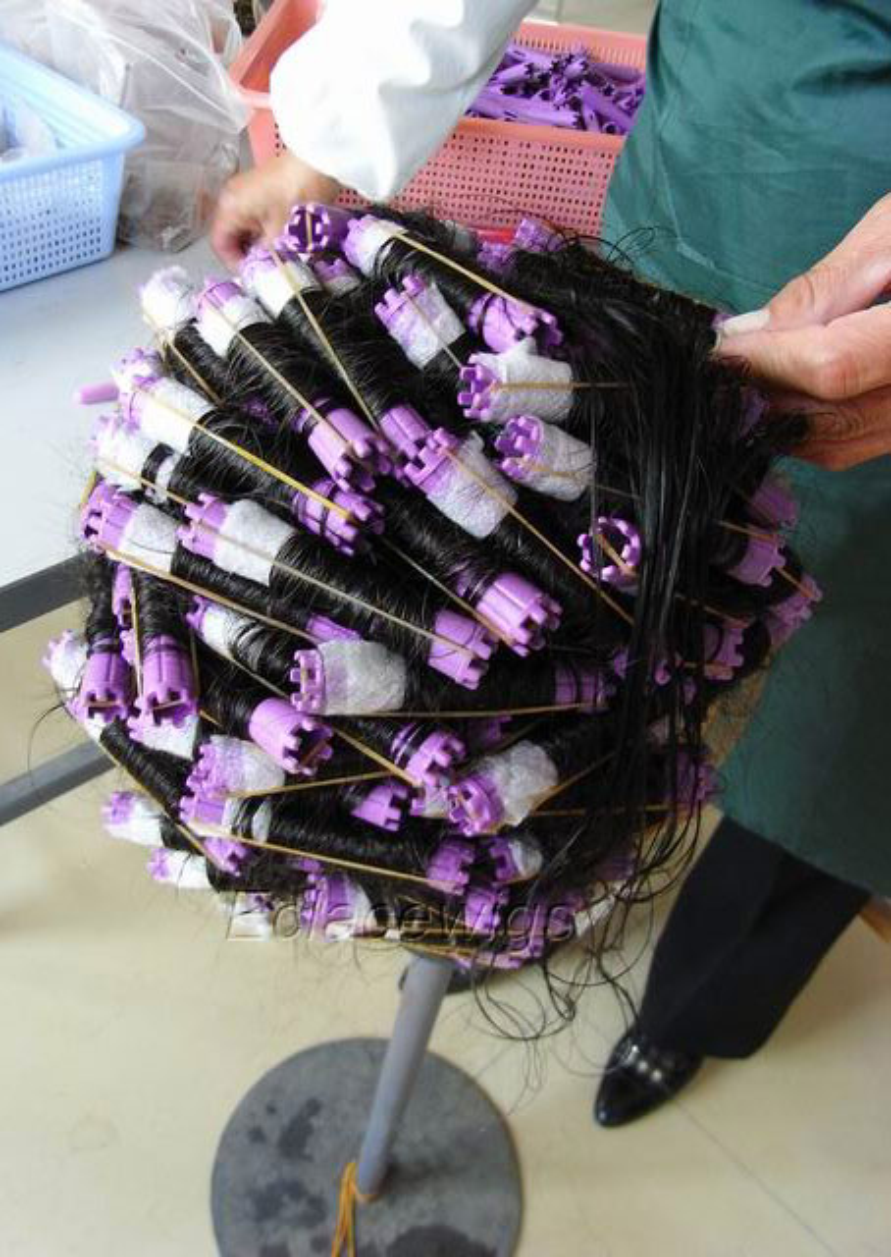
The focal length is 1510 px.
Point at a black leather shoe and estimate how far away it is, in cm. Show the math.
Pixel: (640, 1079)
Opposite edges: (595, 1110), (683, 1053)
Apparent size = √((683 − 595)² + (1110 − 1053)²) = 105 px
Physical size ≈ 14.0 cm
Distance from the camera = focal length × physical size / apparent size = 1510 × 14.0 / 105 = 201.3 cm
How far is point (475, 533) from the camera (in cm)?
109.3
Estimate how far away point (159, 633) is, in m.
1.125
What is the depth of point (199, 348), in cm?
115.7
